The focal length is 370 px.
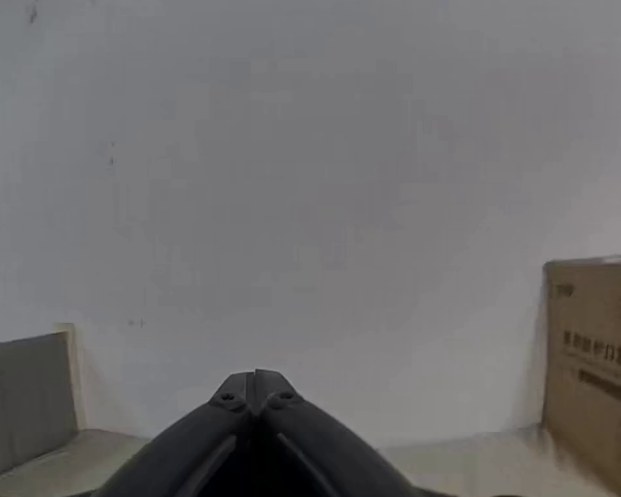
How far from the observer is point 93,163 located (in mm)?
1111

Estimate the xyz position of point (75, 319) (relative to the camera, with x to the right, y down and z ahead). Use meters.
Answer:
(-0.800, 0.260, 1.086)

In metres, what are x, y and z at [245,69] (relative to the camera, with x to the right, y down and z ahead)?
(-0.198, -0.580, 1.086)

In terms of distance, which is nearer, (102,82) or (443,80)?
(443,80)

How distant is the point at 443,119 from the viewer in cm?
103.4

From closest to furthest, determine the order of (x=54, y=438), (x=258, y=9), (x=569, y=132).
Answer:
1. (x=54, y=438)
2. (x=569, y=132)
3. (x=258, y=9)

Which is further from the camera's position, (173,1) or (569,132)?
(173,1)

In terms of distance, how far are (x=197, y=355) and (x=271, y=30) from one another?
1.080 m

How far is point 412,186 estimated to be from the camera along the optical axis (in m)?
1.033

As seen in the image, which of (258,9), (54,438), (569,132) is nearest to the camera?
(54,438)

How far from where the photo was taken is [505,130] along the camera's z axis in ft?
3.339

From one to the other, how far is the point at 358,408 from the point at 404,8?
1273 millimetres

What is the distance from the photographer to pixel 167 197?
1084mm

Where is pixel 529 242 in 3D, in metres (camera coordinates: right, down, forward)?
(0.663, -0.010, 1.002)

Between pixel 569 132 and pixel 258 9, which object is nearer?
pixel 569 132

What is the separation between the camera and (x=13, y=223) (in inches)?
44.38

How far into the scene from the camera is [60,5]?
1.176m

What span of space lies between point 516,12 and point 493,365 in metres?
1.174

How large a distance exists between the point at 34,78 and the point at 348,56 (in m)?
1.315

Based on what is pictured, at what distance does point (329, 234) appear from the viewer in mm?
1044

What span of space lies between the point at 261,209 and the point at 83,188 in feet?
2.150

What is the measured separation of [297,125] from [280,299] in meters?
0.516

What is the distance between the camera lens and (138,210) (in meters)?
1.088
